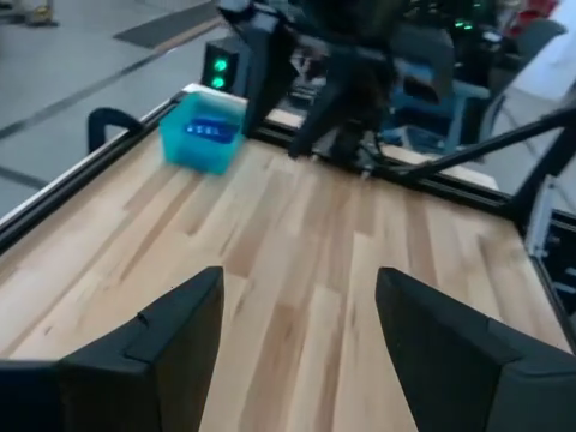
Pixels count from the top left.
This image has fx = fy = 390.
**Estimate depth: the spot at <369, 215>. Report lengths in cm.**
68.2 cm

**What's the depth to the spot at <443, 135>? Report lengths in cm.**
210.9 cm

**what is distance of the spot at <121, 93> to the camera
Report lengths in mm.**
2787 mm

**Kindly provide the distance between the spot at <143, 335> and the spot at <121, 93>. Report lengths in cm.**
310.9 cm

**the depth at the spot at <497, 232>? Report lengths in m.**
0.743 m

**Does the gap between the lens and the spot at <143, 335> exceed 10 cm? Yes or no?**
no

